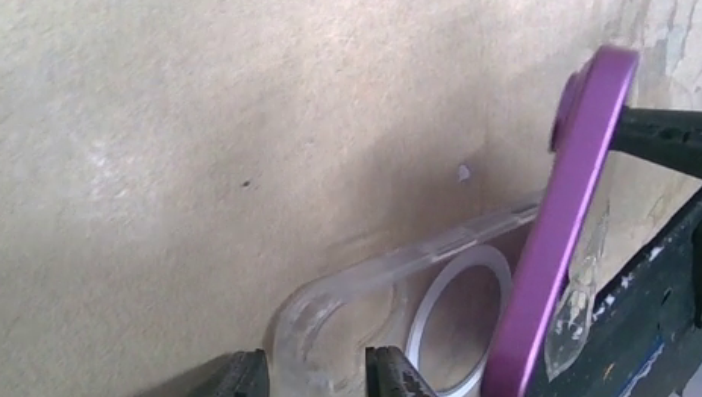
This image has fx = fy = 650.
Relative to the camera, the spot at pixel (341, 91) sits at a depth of 15cm.
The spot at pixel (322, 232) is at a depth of 16cm.
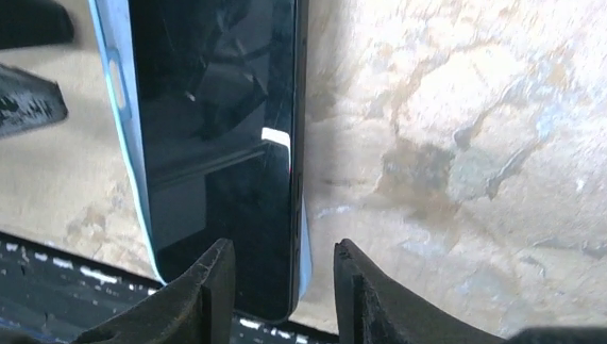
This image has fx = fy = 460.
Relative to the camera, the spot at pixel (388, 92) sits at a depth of 17cm.
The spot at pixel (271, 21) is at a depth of 16cm.
